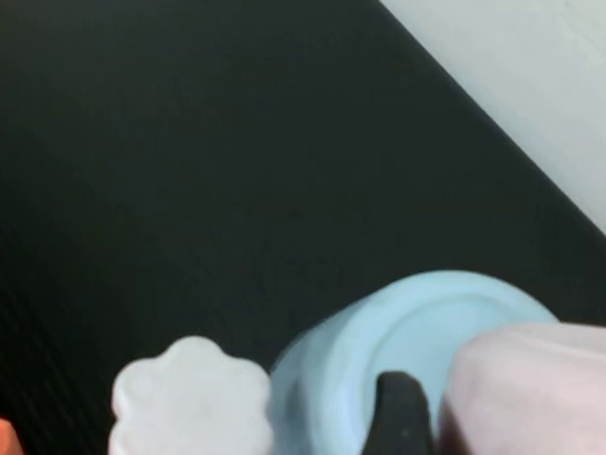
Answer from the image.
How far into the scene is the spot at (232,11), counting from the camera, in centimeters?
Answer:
Roughly 39.2 cm.
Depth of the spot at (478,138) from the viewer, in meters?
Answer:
Roughly 0.364 m.
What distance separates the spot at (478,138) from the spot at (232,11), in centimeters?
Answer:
Roughly 13.5 cm.
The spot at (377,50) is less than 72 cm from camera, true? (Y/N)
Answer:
Y.
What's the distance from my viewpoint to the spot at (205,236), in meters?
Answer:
Roughly 0.308 m.
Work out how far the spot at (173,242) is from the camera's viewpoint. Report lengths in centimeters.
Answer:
Roughly 30.4 cm.
